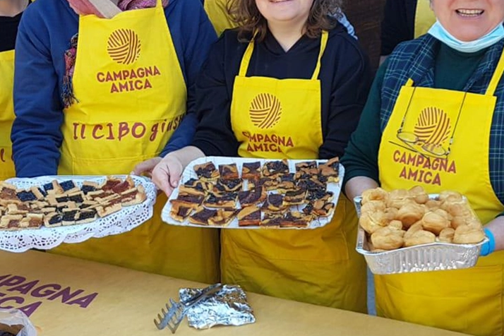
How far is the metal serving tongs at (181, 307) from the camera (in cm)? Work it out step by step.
Opposite edges: (162, 330), (214, 283)
True size ~ 19.2 cm
Apparent size = sqrt((214 - 162)**2 + (330 - 283)**2) = 70 px
Focal length ~ 730 px
Distance from the camera = focal length * true size / apparent size = 730 * 19.2 / 70 = 200.2 cm
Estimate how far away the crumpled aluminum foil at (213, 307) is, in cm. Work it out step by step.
Opposite edges: (184, 315), (252, 308)
True size ~ 19.0 cm
Apparent size = sqrt((252 - 184)**2 + (315 - 308)**2) = 68 px
Distance from the camera = focal length * true size / apparent size = 730 * 19.0 / 68 = 204.0 cm
